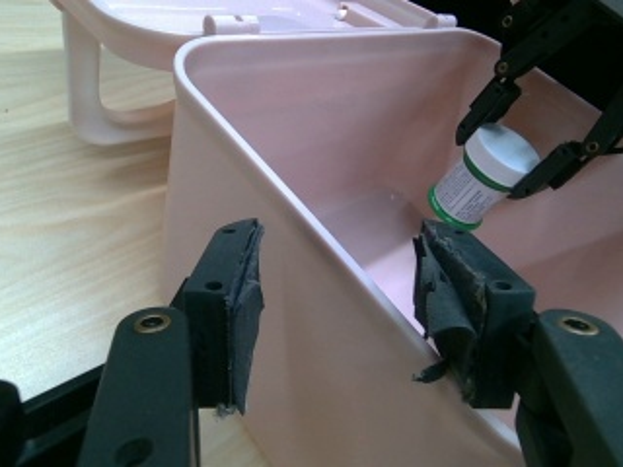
Along the camera's viewing axis, pixel (442, 362) is 7.9 cm out.
Along the camera's viewing axis, pixel (476, 127) is 24.1 cm out.
Pixel (76, 359) lies at roughly 18.3 cm from the camera.
Looking through the camera, pixel (435, 37) is about 23.7 cm away.
Measured in 3D, the distance from pixel (476, 127) to pixel (76, 359) is 23.5 cm.
Pixel (590, 189) lies at roughly 23.7 cm from the camera.
Pixel (442, 362) lies at a distance from pixel (590, 189) of about 21.2 cm.
